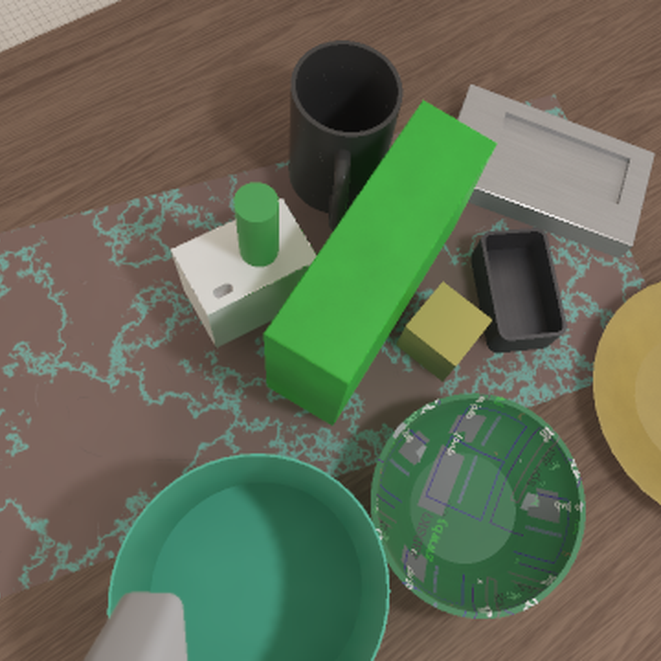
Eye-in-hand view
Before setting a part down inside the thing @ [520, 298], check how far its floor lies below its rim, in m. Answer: 0.029 m
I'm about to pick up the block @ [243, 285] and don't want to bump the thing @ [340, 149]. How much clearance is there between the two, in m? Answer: 0.024 m
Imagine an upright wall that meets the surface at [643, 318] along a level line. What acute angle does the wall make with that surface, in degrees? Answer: 62 degrees
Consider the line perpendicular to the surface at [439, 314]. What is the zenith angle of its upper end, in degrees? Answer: 0 degrees
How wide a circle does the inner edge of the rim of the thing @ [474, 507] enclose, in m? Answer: 0.129 m
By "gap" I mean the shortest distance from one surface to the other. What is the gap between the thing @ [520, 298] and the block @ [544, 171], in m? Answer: 0.019 m
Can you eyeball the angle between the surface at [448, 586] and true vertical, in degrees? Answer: 36 degrees
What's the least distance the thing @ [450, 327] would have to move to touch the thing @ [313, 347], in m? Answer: 0.008 m
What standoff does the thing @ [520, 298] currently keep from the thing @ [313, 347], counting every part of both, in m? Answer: 0.022 m
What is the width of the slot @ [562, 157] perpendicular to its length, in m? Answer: 0.043 m
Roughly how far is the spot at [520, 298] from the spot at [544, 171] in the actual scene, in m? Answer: 0.103 m
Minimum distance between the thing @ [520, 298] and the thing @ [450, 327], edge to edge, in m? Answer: 0.007 m
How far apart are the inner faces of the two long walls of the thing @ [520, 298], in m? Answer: 0.045 m
